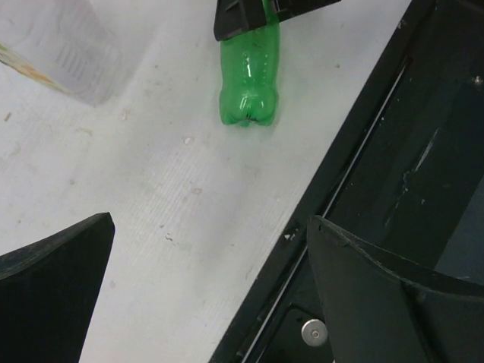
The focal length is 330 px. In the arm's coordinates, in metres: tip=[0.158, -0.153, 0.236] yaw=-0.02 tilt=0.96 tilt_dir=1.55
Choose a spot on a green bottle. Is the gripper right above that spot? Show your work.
Green bottle: at (248, 74)
Going straight down, the gripper lands at: (217, 215)
Offset right in the picture ≈ 0.031 m
Offset up in the picture ≈ 0.141 m
Picture right, in the arm's axes = (cos(yaw), sin(yaw)) = (cos(-0.02), sin(-0.02)) = (1.000, -0.020)
Picture up, in the arm's axes = (-sin(yaw), cos(yaw)) = (0.020, 1.000)
Move = offset right × picture right + offset up × picture up = 0.031 × (1.000, -0.020) + 0.141 × (0.020, 1.000) = (0.034, 0.140) m
Target = tip + move = (0.158, -0.153) + (0.034, 0.140) = (0.192, -0.013) m
Distance to move = √(0.034² + 0.140²) = 0.144 m
Lined up (within 0.02 m)? 0.144 ≥ 0.02, so no
